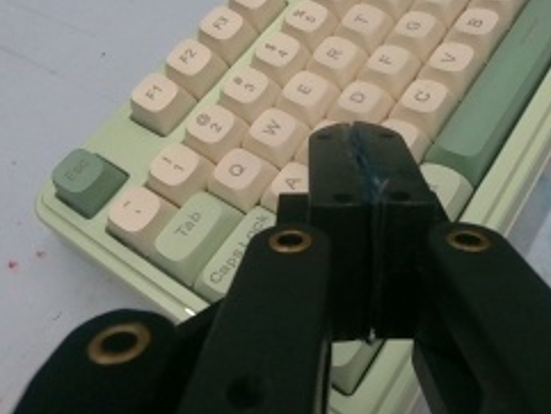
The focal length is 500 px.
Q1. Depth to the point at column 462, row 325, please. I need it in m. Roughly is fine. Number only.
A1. 0.06

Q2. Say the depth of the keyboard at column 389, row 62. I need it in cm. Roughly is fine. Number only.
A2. 17

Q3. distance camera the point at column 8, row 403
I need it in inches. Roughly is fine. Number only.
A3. 7

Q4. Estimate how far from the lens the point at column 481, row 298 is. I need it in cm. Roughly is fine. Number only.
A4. 6

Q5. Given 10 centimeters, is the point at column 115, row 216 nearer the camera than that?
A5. no

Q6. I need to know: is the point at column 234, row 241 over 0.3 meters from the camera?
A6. no

